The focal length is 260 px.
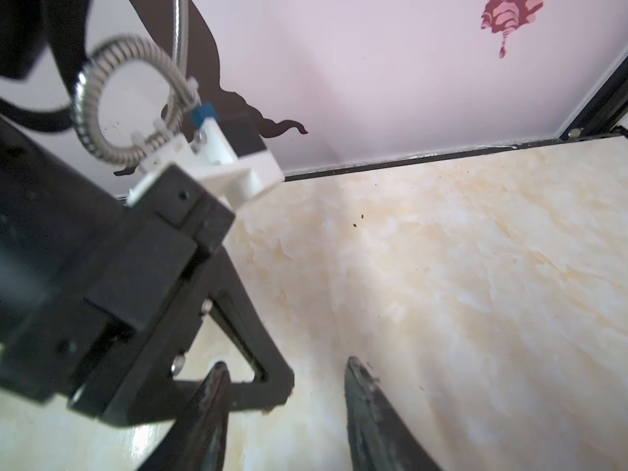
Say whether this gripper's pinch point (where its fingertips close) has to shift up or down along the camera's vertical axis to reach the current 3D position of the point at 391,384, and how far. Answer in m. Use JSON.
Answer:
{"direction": "down", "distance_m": 0.049}

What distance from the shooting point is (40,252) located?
0.226 ft

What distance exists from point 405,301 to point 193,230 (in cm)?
18.8

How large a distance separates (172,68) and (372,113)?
0.272 meters

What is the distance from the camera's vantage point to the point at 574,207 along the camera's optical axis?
0.291 m

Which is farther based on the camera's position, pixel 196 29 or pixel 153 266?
pixel 196 29

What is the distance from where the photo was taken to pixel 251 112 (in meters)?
0.301

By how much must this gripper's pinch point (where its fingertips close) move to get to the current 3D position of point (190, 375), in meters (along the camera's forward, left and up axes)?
(0.088, 0.078, -0.048)

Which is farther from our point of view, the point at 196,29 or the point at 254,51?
the point at 254,51

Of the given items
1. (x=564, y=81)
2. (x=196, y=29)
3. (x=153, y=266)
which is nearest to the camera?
(x=153, y=266)

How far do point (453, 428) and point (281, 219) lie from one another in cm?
19.5

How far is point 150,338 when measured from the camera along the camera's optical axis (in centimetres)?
8.2

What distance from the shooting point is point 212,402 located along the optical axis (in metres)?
0.073

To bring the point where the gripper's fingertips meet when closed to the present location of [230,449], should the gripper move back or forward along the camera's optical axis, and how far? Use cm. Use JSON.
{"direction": "forward", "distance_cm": 6.9}

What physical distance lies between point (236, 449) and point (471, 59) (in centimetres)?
41.1

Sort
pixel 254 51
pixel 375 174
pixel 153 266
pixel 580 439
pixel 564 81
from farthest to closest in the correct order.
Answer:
pixel 564 81 → pixel 375 174 → pixel 254 51 → pixel 580 439 → pixel 153 266

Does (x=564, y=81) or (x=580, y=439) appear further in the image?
(x=564, y=81)

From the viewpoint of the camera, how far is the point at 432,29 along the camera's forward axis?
27.8 centimetres

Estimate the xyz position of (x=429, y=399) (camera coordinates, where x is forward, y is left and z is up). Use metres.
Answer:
(0.189, -0.075, -0.101)

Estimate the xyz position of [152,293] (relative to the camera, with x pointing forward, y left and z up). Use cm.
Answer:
(6.4, 4.2, -1.4)

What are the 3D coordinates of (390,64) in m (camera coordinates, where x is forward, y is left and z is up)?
(0.295, -0.083, 0.178)

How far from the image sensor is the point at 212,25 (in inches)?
9.02

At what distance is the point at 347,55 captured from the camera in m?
0.278

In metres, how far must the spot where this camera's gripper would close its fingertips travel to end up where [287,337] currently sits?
0.111

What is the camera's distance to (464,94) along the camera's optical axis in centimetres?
34.4

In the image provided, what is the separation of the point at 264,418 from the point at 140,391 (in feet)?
0.396

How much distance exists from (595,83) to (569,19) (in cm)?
11.8
